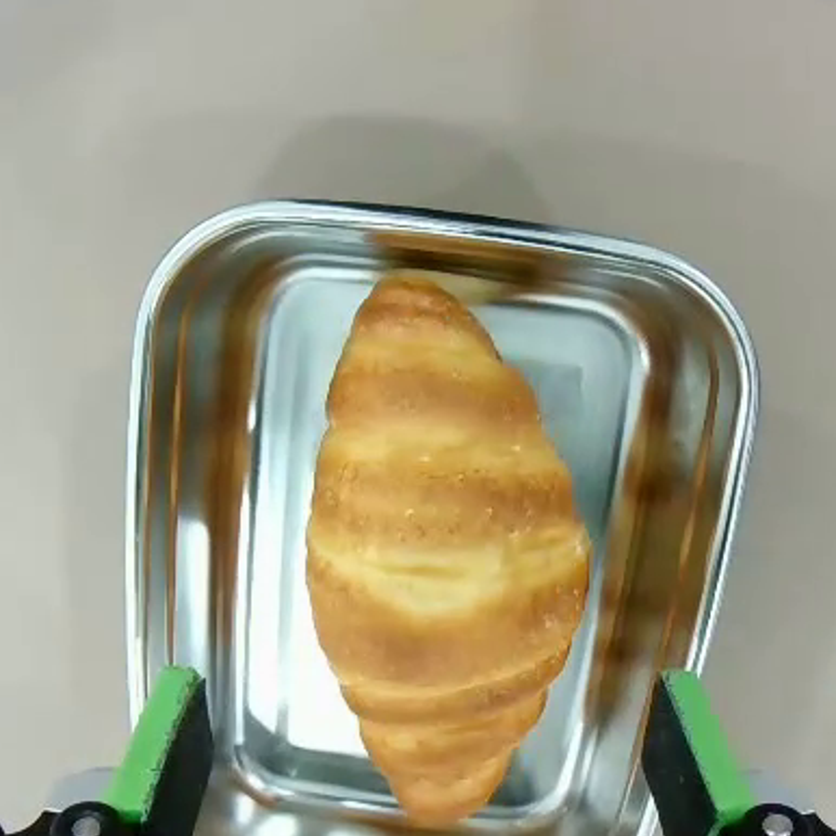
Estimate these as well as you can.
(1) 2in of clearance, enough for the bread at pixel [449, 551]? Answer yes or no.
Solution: No.
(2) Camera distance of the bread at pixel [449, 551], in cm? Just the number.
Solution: 16.6
